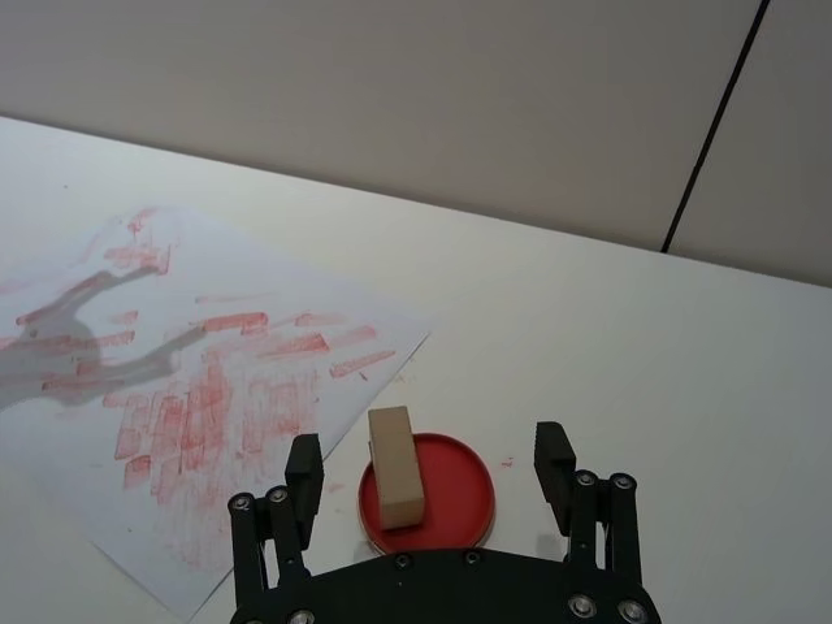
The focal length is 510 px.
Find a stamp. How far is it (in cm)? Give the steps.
Pixel: (393, 466)
Edges: (387, 408), (405, 526)
Apparent size = sqrt((405 - 387)^2 + (526 - 408)^2) = 119 px
Actual size ≈ 5.0 cm
Depth = focal length * actual size / apparent size = 510 * 5.0 / 119 = 21.4 cm
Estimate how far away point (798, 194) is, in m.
0.331
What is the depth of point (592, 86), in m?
0.336
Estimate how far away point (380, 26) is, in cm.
36.2
